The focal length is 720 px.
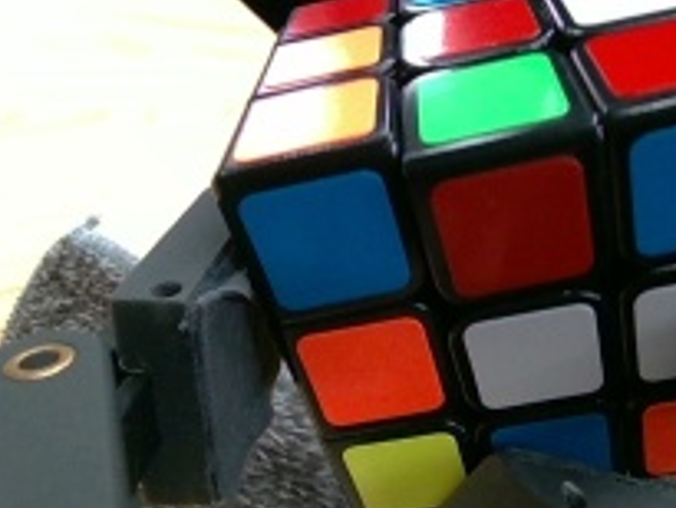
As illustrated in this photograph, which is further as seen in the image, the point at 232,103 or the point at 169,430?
the point at 232,103

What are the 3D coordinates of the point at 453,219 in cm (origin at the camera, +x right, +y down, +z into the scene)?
(1.2, -0.4, 7.5)

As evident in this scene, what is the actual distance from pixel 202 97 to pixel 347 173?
39.9 centimetres

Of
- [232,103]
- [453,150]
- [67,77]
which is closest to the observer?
[453,150]

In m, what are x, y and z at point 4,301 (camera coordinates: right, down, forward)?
(-0.113, 0.016, 0.266)

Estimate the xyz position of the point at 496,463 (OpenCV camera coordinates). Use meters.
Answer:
(0.020, 0.026, 0.090)

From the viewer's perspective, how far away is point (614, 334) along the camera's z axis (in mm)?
80

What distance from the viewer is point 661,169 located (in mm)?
61

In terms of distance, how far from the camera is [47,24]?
16.62 inches

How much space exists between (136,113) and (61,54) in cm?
5.3

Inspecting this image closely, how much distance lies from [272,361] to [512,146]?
41mm

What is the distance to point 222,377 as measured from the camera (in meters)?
0.077

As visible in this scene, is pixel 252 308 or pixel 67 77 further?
pixel 67 77

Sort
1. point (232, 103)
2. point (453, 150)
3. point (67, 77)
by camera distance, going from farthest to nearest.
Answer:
point (232, 103) → point (67, 77) → point (453, 150)

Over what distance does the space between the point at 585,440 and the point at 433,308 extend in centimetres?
2.9

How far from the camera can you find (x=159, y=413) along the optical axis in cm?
7.6

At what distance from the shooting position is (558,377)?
84 mm

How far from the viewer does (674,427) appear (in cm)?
8.7

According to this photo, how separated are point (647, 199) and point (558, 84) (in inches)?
0.54

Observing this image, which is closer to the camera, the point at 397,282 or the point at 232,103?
the point at 397,282

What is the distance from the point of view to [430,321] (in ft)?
0.270

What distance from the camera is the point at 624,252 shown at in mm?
74

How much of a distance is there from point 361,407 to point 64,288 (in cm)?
13.0
